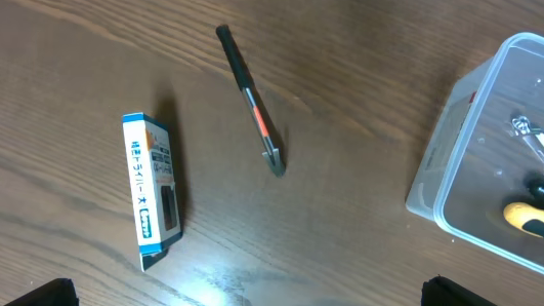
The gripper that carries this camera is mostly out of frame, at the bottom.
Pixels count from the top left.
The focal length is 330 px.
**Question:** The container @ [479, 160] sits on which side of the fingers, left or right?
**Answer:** I'd say right.

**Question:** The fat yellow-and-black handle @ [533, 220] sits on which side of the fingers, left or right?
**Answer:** I'd say right.

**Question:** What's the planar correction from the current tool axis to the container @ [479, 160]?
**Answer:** Move the gripper 253 millimeters right and 78 millimeters down.

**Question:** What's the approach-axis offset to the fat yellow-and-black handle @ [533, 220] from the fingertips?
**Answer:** About 216 millimeters, forward only.

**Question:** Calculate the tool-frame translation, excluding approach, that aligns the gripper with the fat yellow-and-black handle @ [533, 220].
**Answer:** Go 285 millimeters right and 119 millimeters down.

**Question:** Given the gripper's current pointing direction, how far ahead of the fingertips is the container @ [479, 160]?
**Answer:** 275 millimeters forward.

